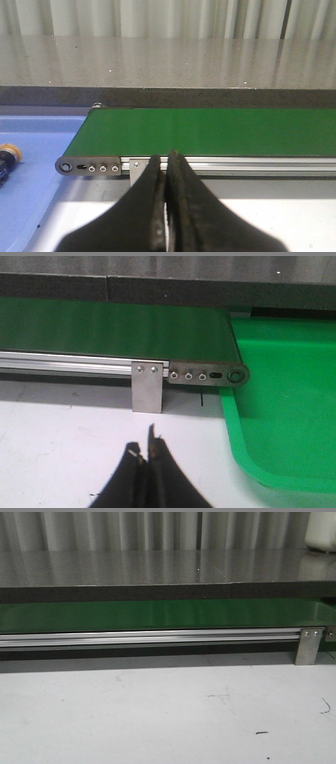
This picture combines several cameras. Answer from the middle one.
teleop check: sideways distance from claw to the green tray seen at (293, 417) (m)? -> 0.166 metres to the right
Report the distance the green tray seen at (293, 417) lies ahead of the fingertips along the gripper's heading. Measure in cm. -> 22.8 centimetres
